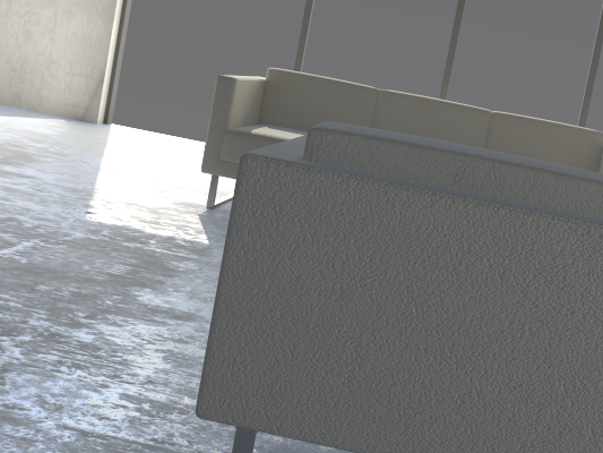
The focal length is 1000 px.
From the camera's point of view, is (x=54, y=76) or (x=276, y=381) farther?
(x=54, y=76)

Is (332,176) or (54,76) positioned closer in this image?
(332,176)

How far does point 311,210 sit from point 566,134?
11.4 feet

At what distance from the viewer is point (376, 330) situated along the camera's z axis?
1.59 metres

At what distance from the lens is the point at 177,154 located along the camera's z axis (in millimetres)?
6209

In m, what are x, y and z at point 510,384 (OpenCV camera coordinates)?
(0.33, 0.25, 1.56)

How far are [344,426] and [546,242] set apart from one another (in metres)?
0.43

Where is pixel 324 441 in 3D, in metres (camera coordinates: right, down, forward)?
(0.04, 0.34, 1.63)

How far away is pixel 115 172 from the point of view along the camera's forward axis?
507 centimetres

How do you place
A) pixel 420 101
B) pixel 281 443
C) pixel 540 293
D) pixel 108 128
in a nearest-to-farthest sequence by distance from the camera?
pixel 540 293
pixel 281 443
pixel 420 101
pixel 108 128

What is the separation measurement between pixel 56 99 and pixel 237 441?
19.0ft

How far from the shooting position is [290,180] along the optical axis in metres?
1.58

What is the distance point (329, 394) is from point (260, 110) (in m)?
3.53

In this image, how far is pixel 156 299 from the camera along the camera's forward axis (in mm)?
2910

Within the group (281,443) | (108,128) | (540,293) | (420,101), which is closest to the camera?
(540,293)

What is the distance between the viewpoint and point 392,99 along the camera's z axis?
4901 mm

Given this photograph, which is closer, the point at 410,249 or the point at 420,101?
the point at 410,249

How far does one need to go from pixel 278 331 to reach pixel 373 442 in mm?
232

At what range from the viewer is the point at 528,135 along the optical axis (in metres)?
4.80

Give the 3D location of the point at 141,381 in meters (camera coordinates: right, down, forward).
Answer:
(-0.34, 0.33, 2.25)

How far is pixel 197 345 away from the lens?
2.55 m

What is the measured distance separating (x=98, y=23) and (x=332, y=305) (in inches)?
227

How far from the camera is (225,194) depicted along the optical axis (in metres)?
5.02
